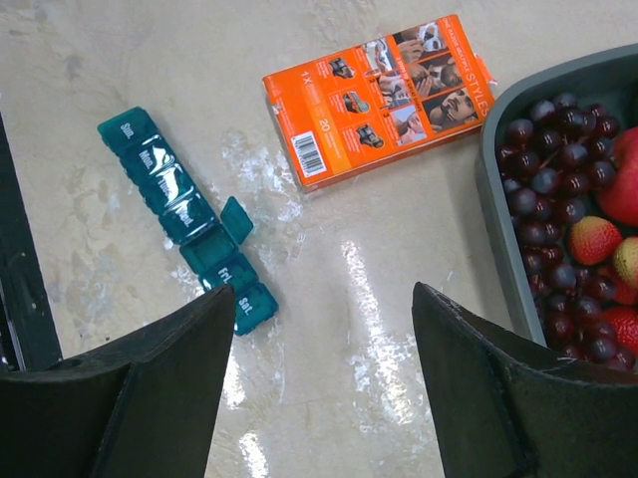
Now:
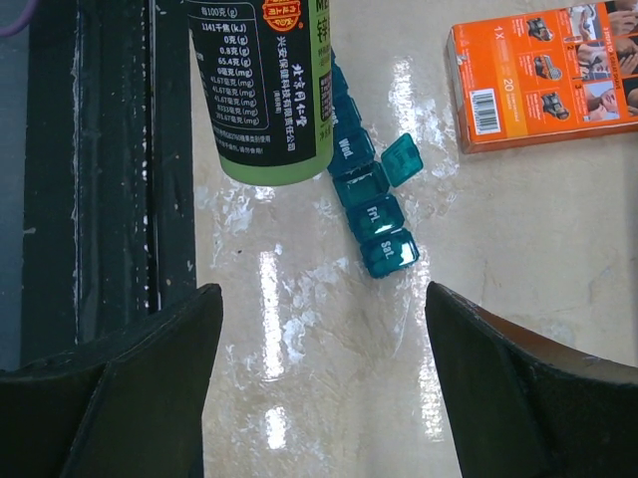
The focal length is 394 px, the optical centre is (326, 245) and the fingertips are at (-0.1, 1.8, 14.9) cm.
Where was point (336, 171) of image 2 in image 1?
[181, 240]
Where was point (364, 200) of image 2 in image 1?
[215, 262]
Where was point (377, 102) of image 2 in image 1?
[212, 160]
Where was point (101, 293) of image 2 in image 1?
out of view
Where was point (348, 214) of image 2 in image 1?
[204, 278]
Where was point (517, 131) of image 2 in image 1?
[341, 167]
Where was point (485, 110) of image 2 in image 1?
[309, 152]
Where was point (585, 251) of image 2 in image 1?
[430, 259]
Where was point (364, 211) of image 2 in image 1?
[216, 274]
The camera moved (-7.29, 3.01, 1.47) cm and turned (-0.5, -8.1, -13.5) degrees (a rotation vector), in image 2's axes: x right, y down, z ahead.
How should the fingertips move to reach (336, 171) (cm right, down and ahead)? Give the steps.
Same point in image 1: (181, 240)
Lens distortion: small
With the camera's turn undone = (181, 240) rotated by (0.5, 8.1, 13.5) degrees = (246, 211)
Disparity in x = 246 − 336 = -90 px
Pixels from centre = 246 − 326 = -80 px
Depth = (focal length × move right − pixels from centre × move ahead) / disparity = (394 × (-7.29) − (-80) × 1.47) / (-90) = (-2872.26 − (-117.6)) / (-90) = -2754.66 / (-90) = 30.6 cm
Right of the camera = (x − centre x) × depth / focal length = (336 − 326) × 30.6 / 394 = 0.8 cm
Down from the camera = (y − centre y) × depth / focal length = (171 − 245) × 30.6 / 394 = -5.7 cm
Offset = (right, down, depth) − fingertips = (0.8, -5.7, 30.6) − (-0.1, 1.8, 14.9) = (0.9, -7.5, 15.7) cm
Would closing now pinch that exact spot? no
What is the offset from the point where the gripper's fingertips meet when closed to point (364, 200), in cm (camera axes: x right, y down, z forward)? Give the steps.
Same point in image 1: (215, 262)
Lens distortion: small
With the camera's turn undone = (215, 262) rotated by (0.5, 8.1, 13.5) degrees = (272, 239)
Disparity in x = 272 − 364 = -92 px
Pixels from centre = 272 − 326 = -54 px
Depth = (focal length × move right − pixels from centre × move ahead) / disparity = (394 × (-7.29) − (-54) × 1.47) / (-92) = (-2872.26 − (-79.38)) / (-92) = -2792.88 / (-92) = 30.4 cm
Right of the camera = (x − centre x) × depth / focal length = (364 − 326) × 30.4 / 394 = 2.9 cm
Down from the camera = (y − centre y) × depth / focal length = (200 − 245) × 30.4 / 394 = -3.5 cm
Offset = (right, down, depth) − fingertips = (2.9, -3.5, 30.4) − (-0.1, 1.8, 14.9) = (3.0, -5.3, 15.5) cm
Would closing now pinch that exact spot? no
